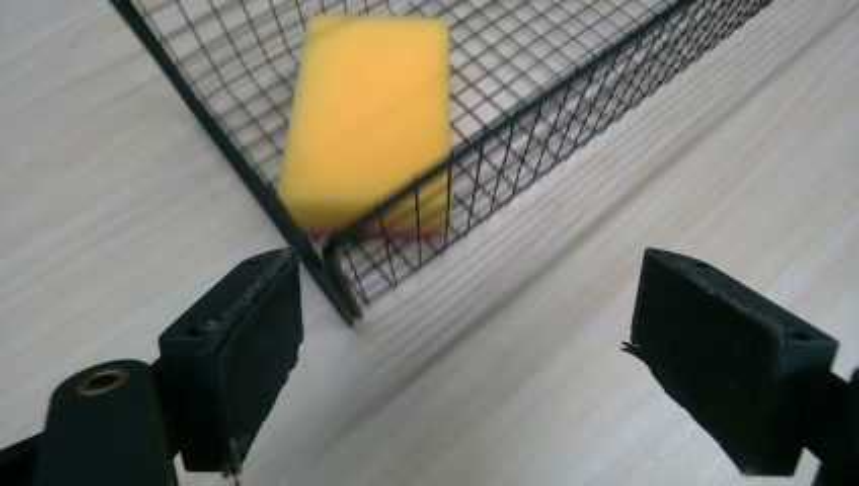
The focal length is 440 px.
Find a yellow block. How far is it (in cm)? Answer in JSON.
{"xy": [367, 134], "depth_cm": 18.3}
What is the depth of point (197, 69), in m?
0.241
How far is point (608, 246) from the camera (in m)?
0.200
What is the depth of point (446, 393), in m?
0.176
